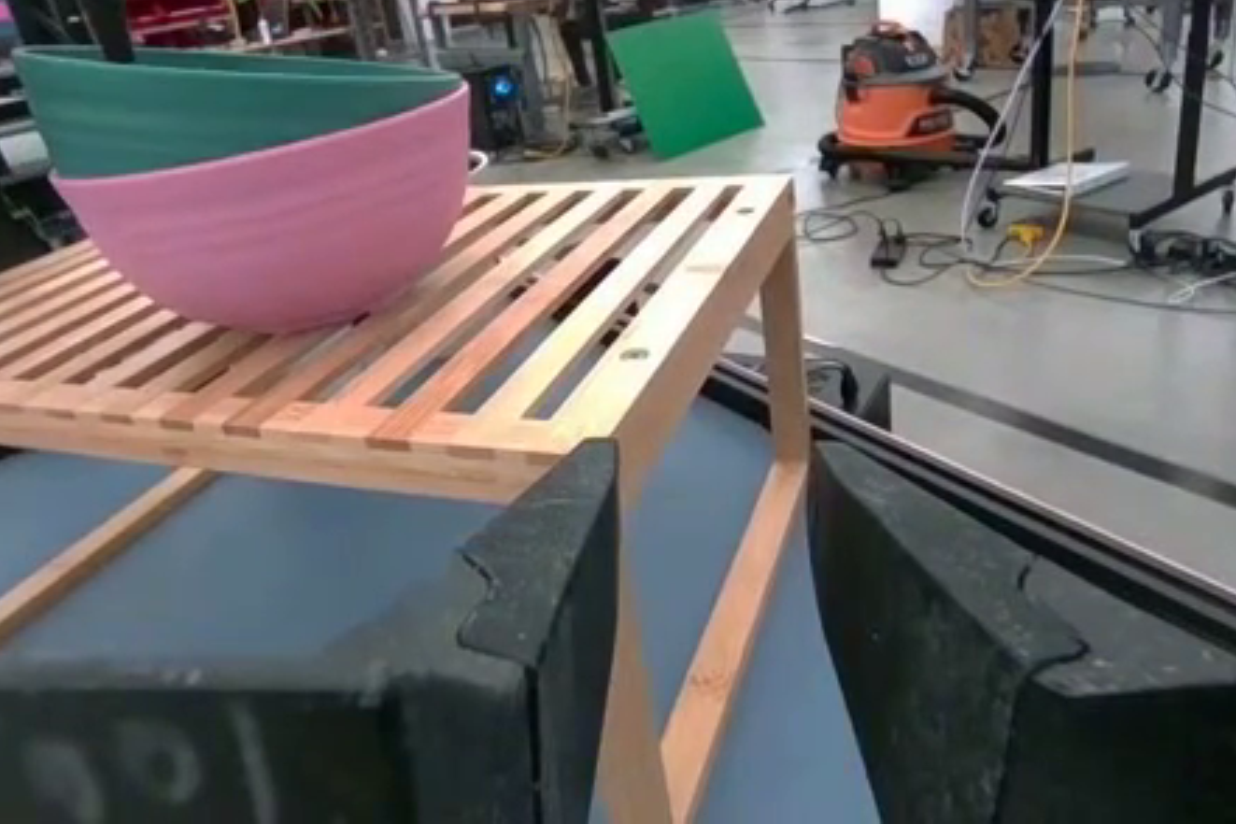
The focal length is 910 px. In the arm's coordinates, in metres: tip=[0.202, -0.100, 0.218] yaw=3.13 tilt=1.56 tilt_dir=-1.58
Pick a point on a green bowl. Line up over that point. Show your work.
Green bowl: at (166, 110)
Going straight down, the gripper lands: below the picture
Gap right in the picture ≈ -0.158 m
Gap up in the picture ≈ 0.203 m
Picture right, in the arm's axes = (cos(yaw), sin(yaw)) = (cos(3.13), sin(3.13)) = (-1.000, 0.012)
Picture up, in the arm's axes = (-sin(yaw), cos(yaw)) = (-0.012, -1.000)
Move = gap right × picture right + gap up × picture up = -0.158 × (-1.000, 0.012) + 0.203 × (-0.012, -1.000) = (0.156, -0.205) m
New position = tip + move = (0.202, -0.100) + (0.156, -0.205) = (0.358, -0.305) m
Distance to move = √(0.156² + (-0.205)²) = 0.258 m
Lined up before moving (within 0.02 m)? 0.258 ≥ 0.02, so no
